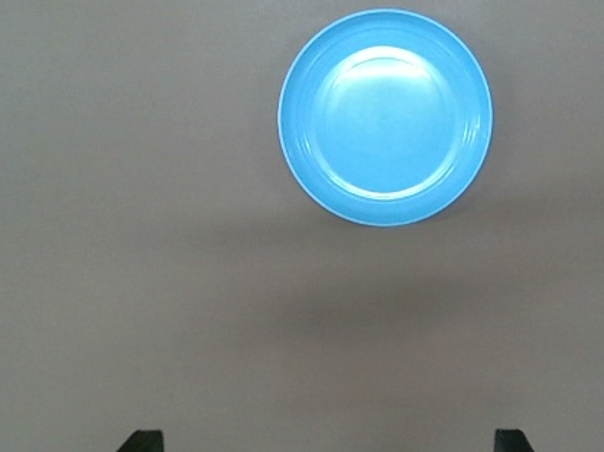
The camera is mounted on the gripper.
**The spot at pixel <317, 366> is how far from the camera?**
About 60.0 cm

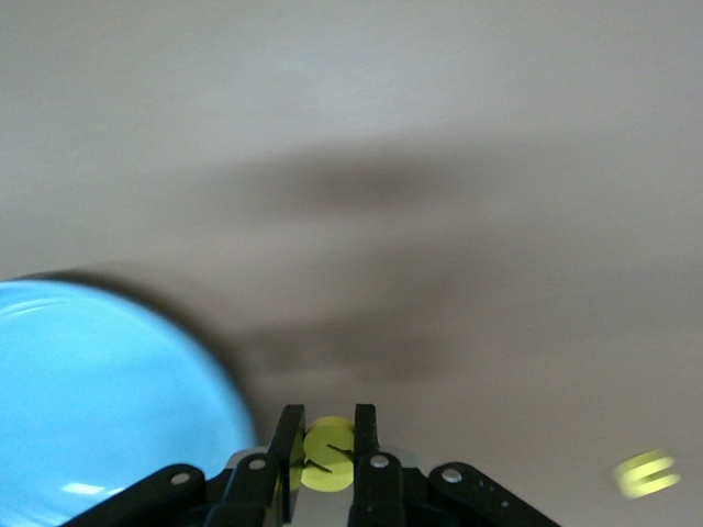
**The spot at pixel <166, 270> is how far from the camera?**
About 22.6 cm

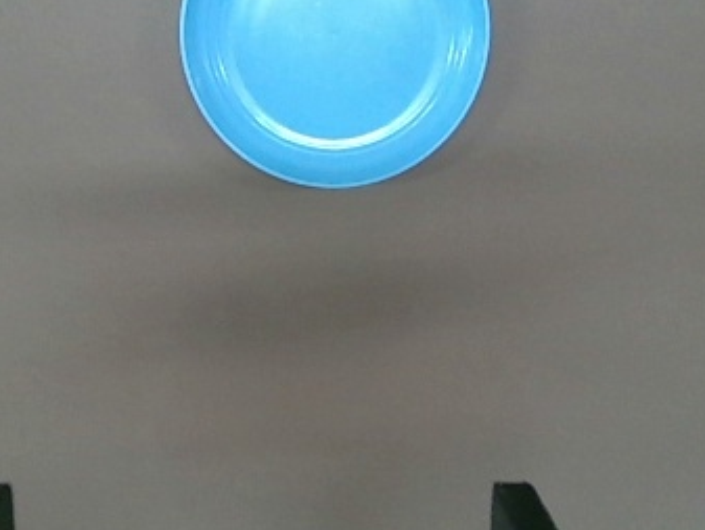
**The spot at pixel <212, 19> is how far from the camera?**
About 50.8 cm

